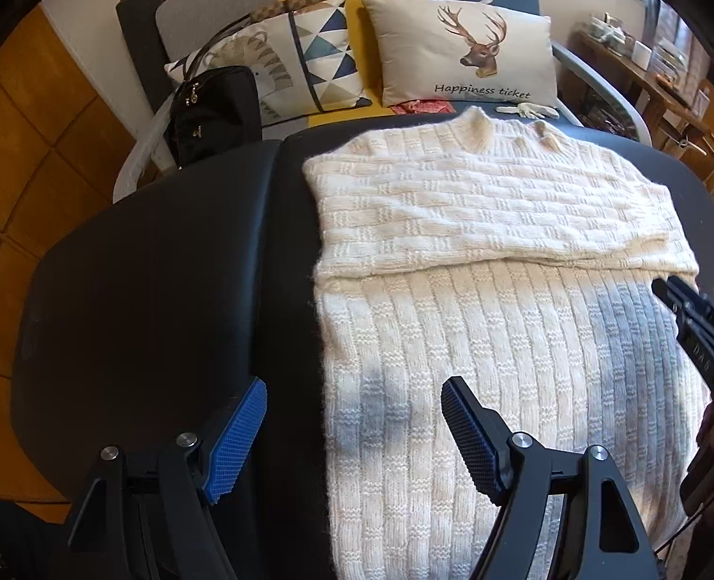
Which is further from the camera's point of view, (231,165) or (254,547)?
(231,165)

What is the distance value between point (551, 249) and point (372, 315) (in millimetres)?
144

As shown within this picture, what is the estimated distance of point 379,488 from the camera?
147 mm

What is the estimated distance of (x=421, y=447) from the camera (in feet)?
0.503

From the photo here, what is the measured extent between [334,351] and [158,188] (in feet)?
1.309

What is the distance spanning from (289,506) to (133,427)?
0.616 ft

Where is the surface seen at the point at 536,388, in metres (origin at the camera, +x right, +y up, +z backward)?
(0.119, -0.064, -0.158)

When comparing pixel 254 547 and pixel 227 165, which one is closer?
pixel 254 547

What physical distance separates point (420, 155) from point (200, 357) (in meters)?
0.269

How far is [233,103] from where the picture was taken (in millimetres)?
492

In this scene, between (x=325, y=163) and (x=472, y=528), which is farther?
(x=325, y=163)

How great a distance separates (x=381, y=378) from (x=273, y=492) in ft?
0.396

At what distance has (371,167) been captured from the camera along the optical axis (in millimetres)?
240

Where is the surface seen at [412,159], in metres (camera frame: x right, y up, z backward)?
(0.049, 0.117, -0.239)

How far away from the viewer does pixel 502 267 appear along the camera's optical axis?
7.94 inches

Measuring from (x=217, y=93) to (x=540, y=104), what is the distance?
2.694 ft

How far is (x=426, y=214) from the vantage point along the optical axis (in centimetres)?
20.6

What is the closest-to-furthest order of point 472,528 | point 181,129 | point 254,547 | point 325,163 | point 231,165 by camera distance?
point 472,528 → point 254,547 → point 325,163 → point 231,165 → point 181,129

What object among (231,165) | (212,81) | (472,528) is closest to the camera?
(472,528)

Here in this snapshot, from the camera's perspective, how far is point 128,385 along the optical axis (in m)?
0.229

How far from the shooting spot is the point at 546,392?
156 mm

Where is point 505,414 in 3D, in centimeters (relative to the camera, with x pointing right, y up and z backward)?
(9.5, -7.7, -15.5)

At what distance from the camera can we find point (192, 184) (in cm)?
33.8
